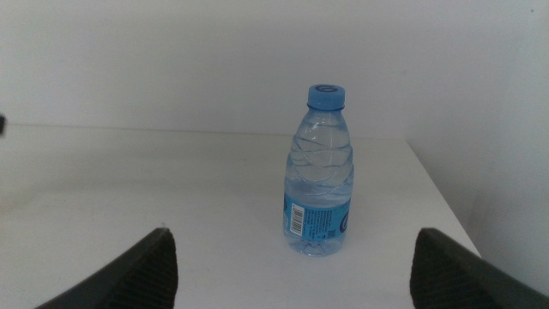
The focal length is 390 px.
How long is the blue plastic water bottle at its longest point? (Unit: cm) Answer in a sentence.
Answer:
It comes to about 16.3 cm.
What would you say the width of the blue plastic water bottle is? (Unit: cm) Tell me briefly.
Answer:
6.2 cm, roughly.
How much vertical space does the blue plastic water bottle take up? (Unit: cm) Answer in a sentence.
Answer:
I'd say 16.0 cm.
